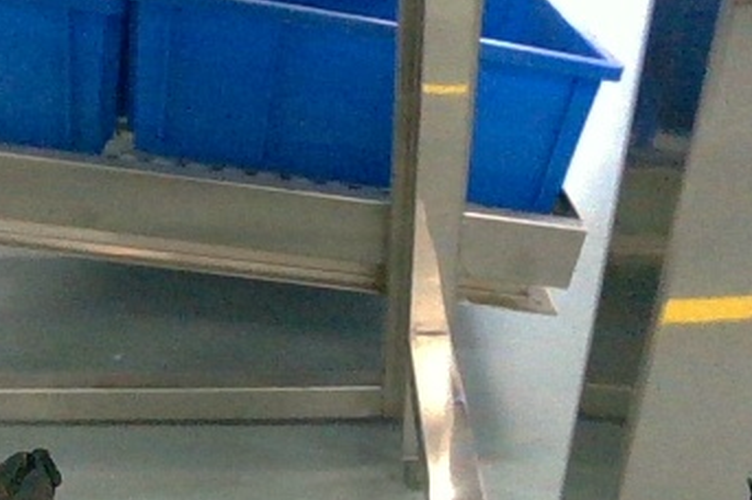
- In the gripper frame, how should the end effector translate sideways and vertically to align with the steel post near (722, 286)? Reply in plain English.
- The sideways and vertical offset from the gripper's axis to the steel post near (722, 286) is 75 millimetres right and 23 millimetres down.
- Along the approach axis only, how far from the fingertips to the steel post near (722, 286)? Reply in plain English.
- In the gripper's forward direction, the gap from the tips to the steel post near (722, 286) measures 86 millimetres.
